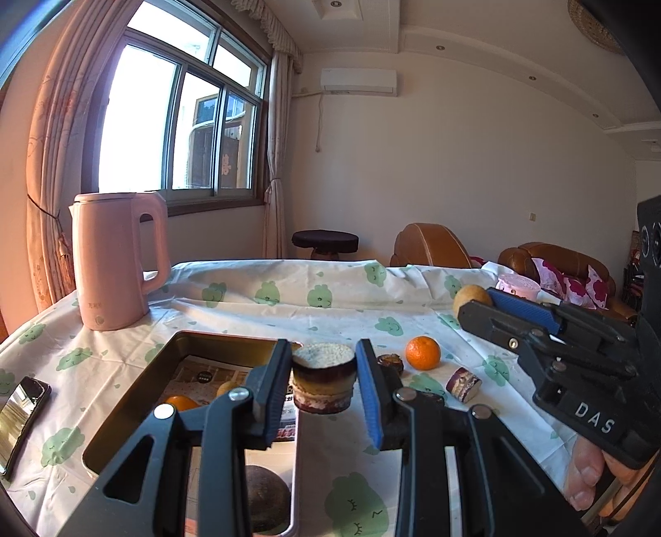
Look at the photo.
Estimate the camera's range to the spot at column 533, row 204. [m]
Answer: Maybe 2.002 metres.
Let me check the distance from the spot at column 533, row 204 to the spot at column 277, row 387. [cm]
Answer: Straight line: 318.9 centimetres.
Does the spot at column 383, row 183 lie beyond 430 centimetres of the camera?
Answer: no
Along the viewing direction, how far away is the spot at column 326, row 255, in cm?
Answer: Close to 221.8 centimetres.
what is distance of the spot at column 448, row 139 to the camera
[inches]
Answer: 80.8 inches or so.
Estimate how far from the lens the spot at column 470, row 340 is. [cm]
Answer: 34.5 centimetres from the camera.
